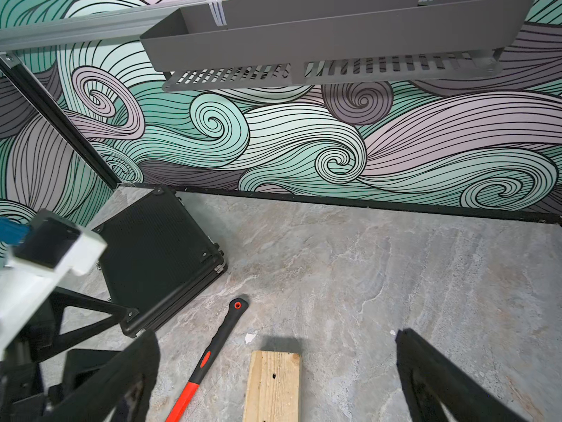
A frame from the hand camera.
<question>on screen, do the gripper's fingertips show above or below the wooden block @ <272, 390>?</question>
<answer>Above.</answer>
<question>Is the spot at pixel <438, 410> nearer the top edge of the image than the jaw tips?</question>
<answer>No.</answer>
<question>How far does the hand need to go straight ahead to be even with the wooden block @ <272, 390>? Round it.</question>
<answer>14 cm.</answer>
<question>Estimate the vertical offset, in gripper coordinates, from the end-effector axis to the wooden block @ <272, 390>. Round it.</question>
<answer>29 cm down.</answer>
